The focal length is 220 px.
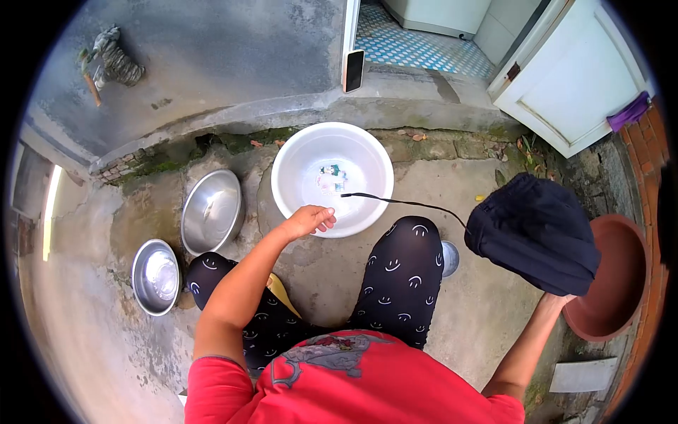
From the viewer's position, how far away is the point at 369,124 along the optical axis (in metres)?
0.88

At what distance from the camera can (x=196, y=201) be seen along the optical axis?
2.829 feet

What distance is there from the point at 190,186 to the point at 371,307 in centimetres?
100.2

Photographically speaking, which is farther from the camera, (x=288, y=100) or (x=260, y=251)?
(x=288, y=100)

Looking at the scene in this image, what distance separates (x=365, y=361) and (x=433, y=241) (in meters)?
0.24

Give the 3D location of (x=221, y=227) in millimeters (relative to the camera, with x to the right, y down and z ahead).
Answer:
(-563, 64, 892)

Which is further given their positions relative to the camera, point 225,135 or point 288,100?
point 225,135

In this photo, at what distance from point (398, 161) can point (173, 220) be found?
1.14 meters

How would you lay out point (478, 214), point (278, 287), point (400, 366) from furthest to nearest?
point (278, 287) → point (478, 214) → point (400, 366)

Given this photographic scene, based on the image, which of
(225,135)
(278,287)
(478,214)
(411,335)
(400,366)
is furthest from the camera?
(225,135)

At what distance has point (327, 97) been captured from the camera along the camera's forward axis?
752mm

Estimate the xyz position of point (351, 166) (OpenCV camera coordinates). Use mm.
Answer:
(28, -189, 858)

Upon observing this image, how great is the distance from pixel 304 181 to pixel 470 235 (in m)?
0.64

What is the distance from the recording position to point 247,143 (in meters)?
0.89

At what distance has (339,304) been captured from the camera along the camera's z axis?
78.6cm

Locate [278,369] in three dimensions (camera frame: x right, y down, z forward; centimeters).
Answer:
(-8.9, 21.0, 23.0)

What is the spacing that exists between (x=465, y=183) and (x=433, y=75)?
523 millimetres

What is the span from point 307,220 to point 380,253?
15.7 cm

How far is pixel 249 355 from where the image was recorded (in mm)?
367

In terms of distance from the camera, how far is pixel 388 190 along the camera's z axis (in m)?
0.70

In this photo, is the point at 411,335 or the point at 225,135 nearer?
the point at 411,335

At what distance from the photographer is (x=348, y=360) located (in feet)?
0.85

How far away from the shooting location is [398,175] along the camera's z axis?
0.88 meters
